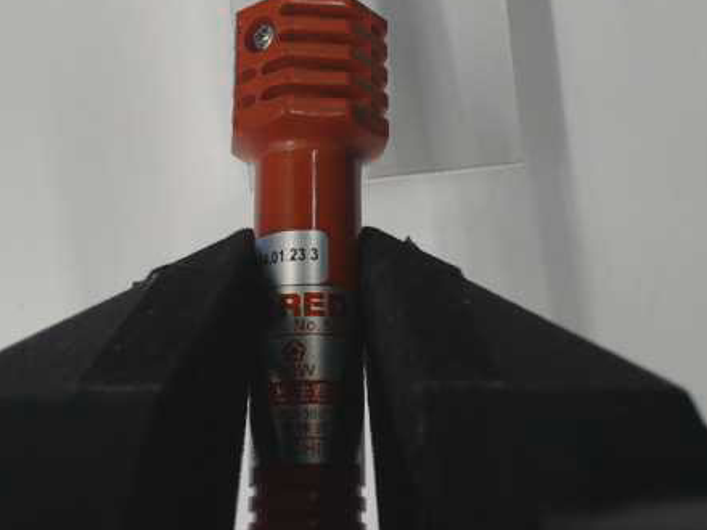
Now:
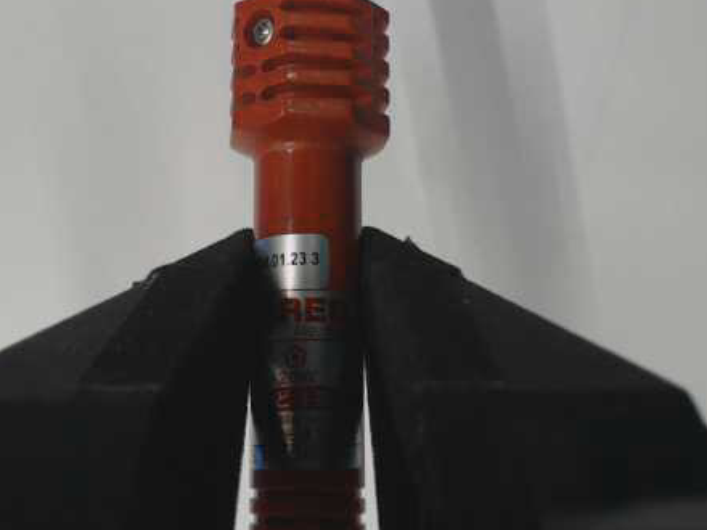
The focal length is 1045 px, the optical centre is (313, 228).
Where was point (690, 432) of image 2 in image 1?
on the gripper
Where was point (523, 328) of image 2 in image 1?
on the gripper
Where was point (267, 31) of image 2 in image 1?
moved
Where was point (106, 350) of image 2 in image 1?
on the gripper
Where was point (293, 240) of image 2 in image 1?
moved
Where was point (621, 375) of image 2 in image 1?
on the gripper
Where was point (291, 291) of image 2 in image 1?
moved
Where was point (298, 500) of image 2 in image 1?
moved
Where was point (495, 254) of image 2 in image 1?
out of view
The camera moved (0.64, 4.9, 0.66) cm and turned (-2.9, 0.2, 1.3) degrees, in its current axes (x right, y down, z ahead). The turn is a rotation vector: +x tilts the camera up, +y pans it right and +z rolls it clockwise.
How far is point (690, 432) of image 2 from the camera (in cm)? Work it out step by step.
Match in image 1: it moves with the camera, so can't triangulate
Depth ≈ 7.5 cm
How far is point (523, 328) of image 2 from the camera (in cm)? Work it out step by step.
Match in image 1: it moves with the camera, so can't triangulate
Depth ≈ 10.1 cm
